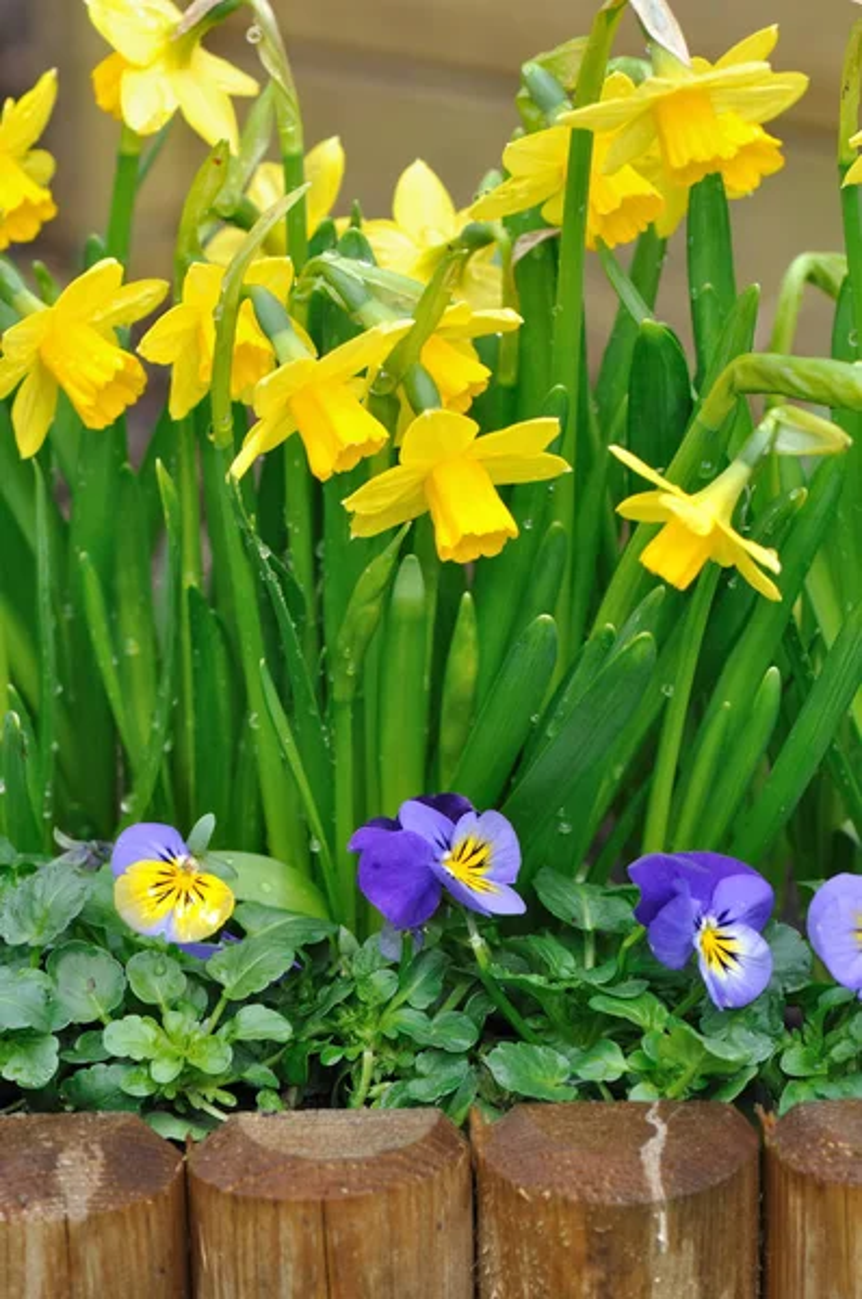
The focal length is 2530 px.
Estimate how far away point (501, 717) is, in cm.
66.7
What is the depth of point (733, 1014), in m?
0.655
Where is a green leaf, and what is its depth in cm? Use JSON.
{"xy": [581, 739], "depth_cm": 65.6}
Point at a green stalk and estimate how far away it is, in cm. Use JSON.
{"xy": [185, 613], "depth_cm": 72.4}
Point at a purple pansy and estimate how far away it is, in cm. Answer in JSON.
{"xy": [438, 860], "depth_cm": 64.8}
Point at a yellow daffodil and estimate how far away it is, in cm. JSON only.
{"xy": [700, 115], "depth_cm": 62.4}
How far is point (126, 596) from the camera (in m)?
0.754
